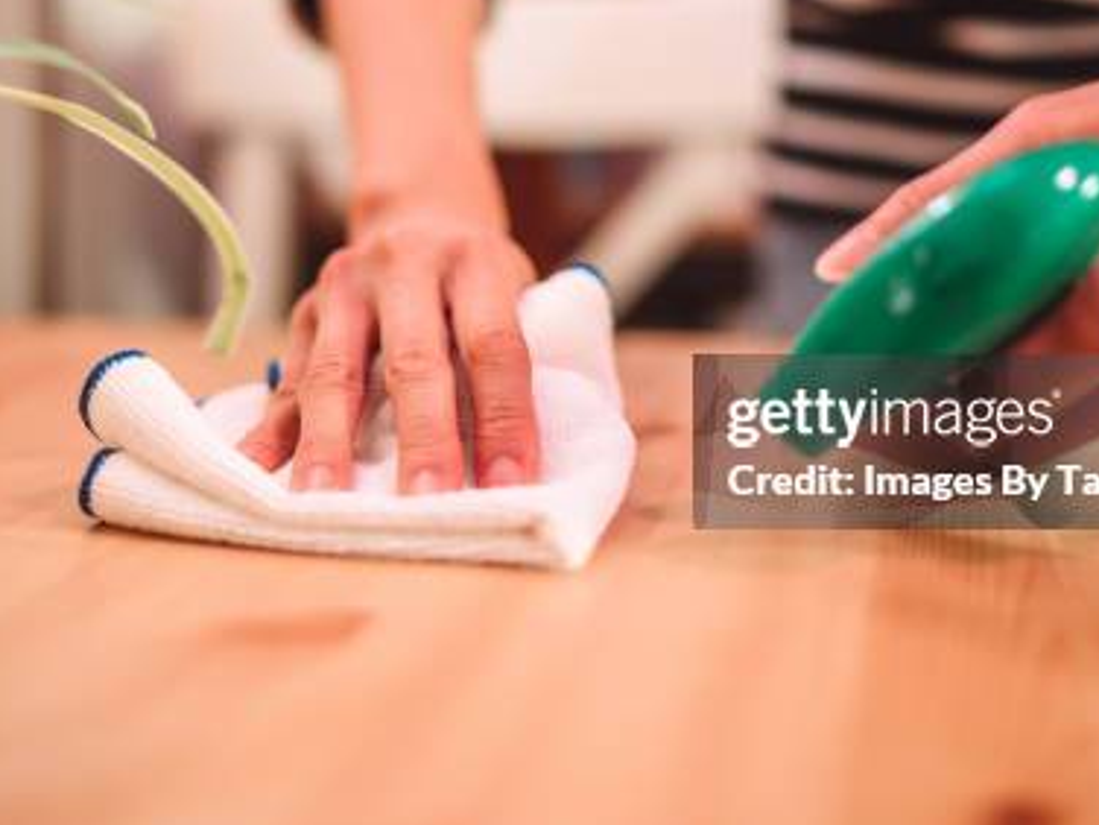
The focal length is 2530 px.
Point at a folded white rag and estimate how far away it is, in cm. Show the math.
Location: (372, 519)
Edges: (80, 484), (629, 443)
Apparent span = sqrt((629 - 80)^2 + (484 - 443)^2) = 551 px
True span: about 21.7 cm
Distance from the camera = focal length * true span / apparent span = 2530 * 21.7 / 551 = 99.6 cm
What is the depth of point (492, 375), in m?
1.04
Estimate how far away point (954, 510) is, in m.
1.01
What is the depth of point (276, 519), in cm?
97.4
